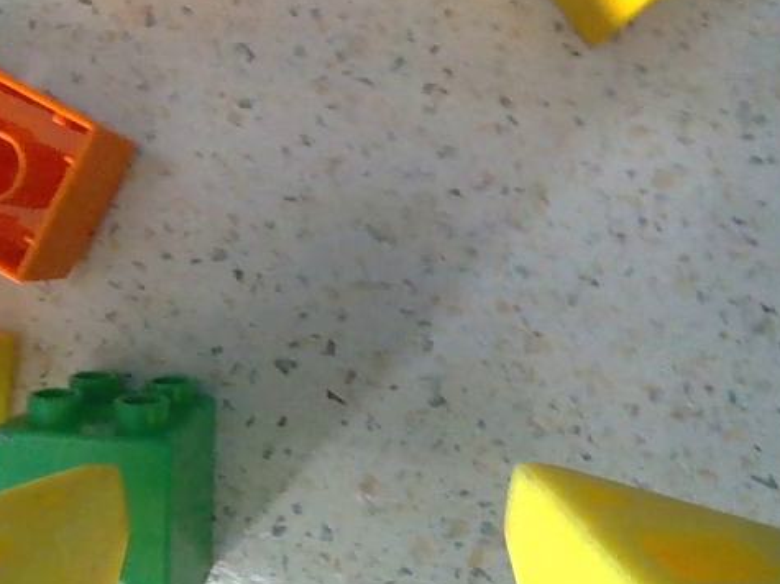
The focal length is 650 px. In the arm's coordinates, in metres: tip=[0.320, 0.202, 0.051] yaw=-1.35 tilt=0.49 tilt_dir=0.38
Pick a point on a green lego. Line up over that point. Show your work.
Green lego: at (155, 432)
Where the gripper would land: (329, 431)
Error right in the image ≈ -0.027 m
Error up in the image ≈ 0.006 m
Image right, in the arm's axes = (cos(yaw), sin(yaw)) = (cos(-1.35), sin(-1.35)) = (0.219, -0.976)
Image up, in the arm's axes = (-sin(yaw), cos(yaw)) = (0.976, 0.219)
Move = error right * image right + error up * image up = -0.027 * (0.219, -0.976) + 0.006 * (0.976, 0.219) = (0.000, 0.028) m
Target = tip + move = (0.320, 0.202) + (0.000, 0.028) = (0.320, 0.230) m
Length of the move = sqrt(0.000^2 + 0.028^2) = 0.028 m
Lined up already (within 0.02 m)? 0.028 >= 0.02, so no
